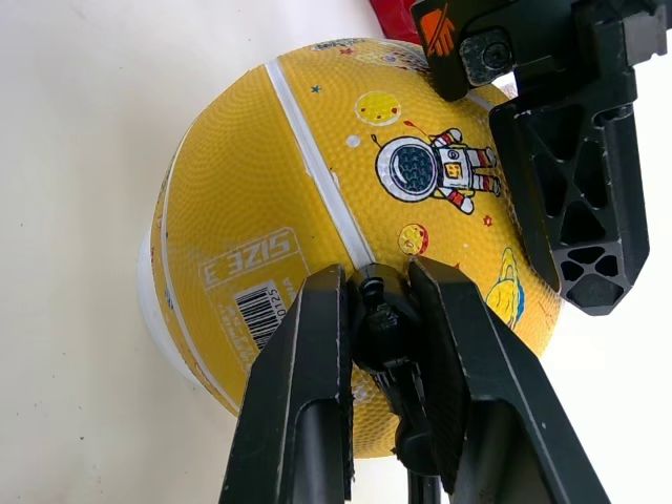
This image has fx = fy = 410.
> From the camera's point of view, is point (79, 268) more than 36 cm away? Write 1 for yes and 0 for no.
0
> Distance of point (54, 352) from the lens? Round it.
approx. 15 cm
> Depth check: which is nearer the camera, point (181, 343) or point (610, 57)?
point (610, 57)
